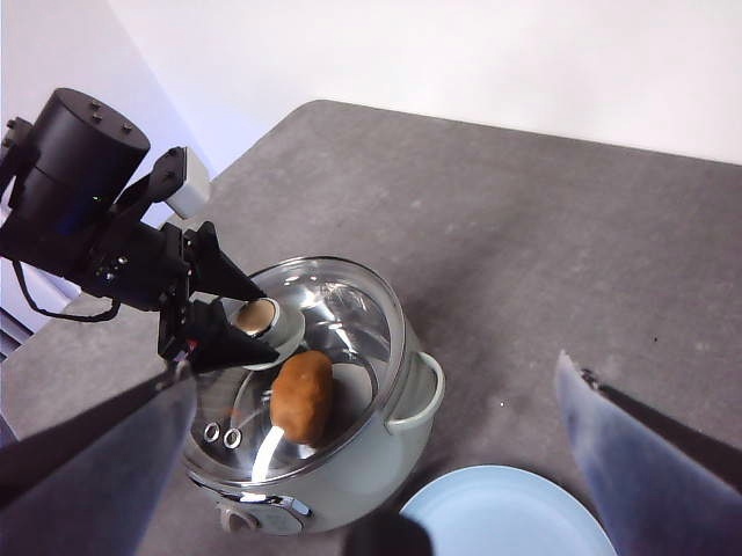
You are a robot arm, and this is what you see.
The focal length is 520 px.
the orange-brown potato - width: 5.6 centimetres
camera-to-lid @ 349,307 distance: 54.6 centimetres
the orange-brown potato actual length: 8.4 centimetres
